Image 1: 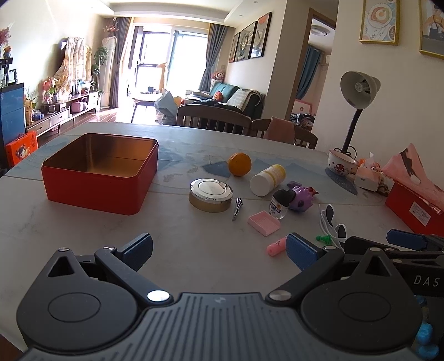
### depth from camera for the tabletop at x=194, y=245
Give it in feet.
approximately 0.9 feet

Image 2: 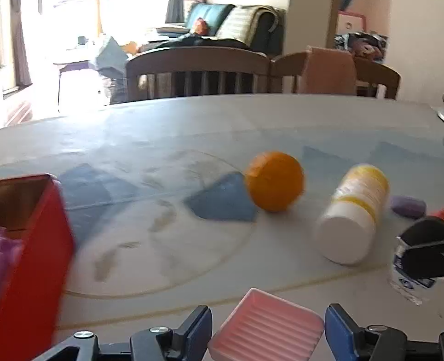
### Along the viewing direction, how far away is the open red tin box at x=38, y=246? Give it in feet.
approximately 0.7 feet

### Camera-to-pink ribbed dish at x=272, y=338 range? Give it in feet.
approximately 0.5 feet

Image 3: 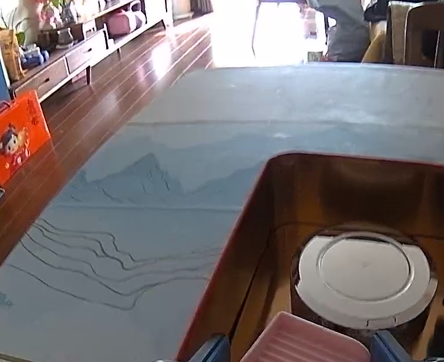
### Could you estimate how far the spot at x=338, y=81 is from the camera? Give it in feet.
approximately 1.7 feet

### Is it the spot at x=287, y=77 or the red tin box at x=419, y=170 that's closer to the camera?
the red tin box at x=419, y=170

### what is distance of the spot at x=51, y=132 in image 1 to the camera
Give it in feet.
approximately 7.7 feet

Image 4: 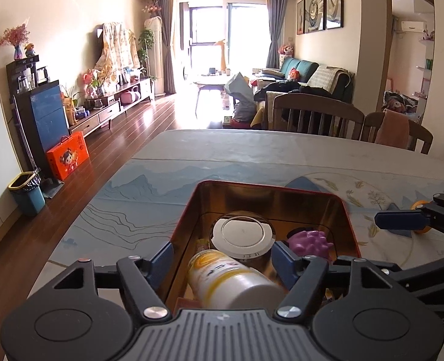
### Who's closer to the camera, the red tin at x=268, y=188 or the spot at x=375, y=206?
the red tin at x=268, y=188

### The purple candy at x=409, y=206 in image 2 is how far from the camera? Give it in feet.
approximately 1.0 feet

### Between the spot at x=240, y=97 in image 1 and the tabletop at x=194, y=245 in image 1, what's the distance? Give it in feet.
approximately 7.8 feet

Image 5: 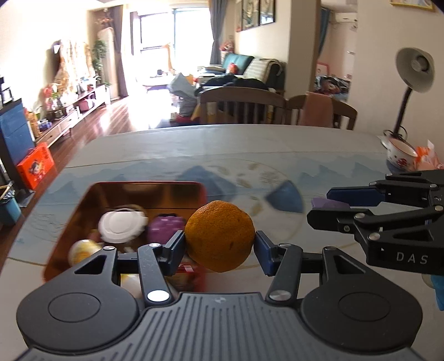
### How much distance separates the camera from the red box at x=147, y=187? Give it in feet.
approximately 1.0 feet

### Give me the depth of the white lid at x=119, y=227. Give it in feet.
approximately 0.9 feet

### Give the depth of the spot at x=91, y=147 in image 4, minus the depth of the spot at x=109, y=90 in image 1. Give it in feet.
-5.6 feet

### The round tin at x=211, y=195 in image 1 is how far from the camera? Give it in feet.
approximately 1.1 feet

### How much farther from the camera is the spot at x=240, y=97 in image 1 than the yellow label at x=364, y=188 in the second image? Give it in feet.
6.8 feet

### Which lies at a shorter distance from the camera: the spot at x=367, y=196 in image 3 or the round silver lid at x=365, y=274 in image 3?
the round silver lid at x=365, y=274 in image 3

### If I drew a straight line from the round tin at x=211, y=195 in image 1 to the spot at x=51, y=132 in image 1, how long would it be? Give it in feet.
approximately 10.9 feet

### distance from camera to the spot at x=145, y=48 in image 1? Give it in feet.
approximately 13.5 feet

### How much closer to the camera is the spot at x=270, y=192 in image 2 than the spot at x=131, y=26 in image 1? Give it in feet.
10.3 feet

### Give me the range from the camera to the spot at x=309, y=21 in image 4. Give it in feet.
approximately 8.9 feet

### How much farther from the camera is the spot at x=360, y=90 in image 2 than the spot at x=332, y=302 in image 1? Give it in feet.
3.5 feet

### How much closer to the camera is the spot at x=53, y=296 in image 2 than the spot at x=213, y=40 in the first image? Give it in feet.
12.4 feet

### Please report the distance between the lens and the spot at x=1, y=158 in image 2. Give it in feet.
approximately 1.5 feet

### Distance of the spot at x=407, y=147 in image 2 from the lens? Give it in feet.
approximately 1.6 feet

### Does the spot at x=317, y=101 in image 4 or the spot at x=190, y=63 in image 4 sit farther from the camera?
the spot at x=190, y=63 in image 4

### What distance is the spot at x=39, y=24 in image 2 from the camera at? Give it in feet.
approximately 13.5 feet

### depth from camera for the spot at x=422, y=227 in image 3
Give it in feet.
approximately 0.8 feet

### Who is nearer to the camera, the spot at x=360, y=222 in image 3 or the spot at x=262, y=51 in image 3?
the spot at x=360, y=222 in image 3

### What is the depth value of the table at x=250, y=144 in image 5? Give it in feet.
approximately 1.7 feet

